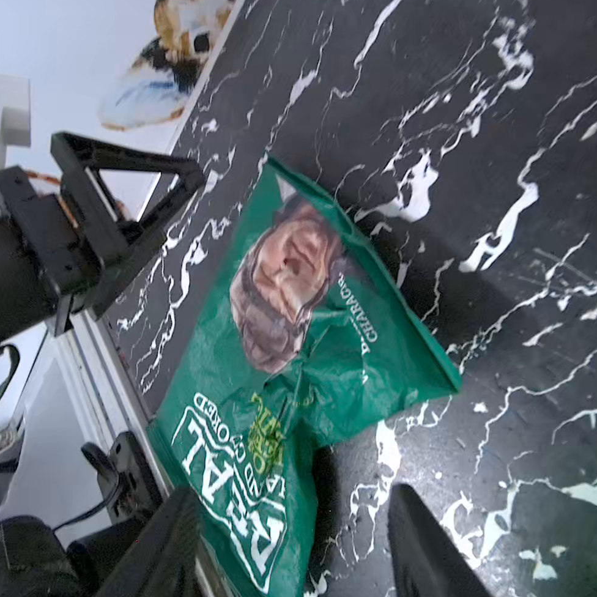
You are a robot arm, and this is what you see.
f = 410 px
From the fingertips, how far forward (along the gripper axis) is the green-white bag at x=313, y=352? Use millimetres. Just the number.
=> 123
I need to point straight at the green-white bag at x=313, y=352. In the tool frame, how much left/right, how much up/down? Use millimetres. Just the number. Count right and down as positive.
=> (9, 52)
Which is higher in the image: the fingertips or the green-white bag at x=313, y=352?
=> the green-white bag at x=313, y=352
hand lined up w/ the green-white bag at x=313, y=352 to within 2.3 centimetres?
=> nope
